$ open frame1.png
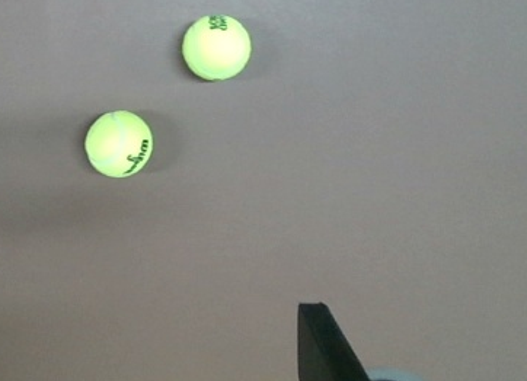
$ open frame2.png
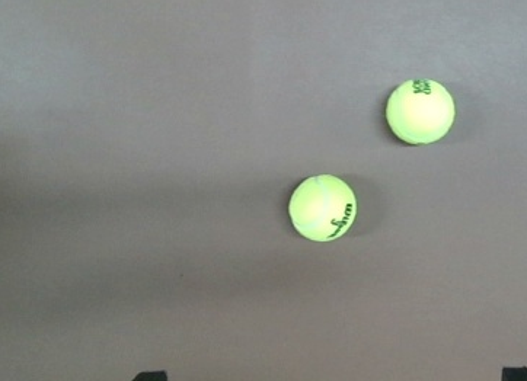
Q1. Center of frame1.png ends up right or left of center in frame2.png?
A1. right

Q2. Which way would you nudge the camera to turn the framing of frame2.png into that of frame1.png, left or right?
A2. right

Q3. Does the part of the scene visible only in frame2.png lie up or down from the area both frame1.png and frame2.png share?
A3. up

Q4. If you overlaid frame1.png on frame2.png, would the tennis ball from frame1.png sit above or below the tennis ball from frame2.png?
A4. above

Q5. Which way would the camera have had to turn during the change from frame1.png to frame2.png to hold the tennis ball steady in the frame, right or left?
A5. right

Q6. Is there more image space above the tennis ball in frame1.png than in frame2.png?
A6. no

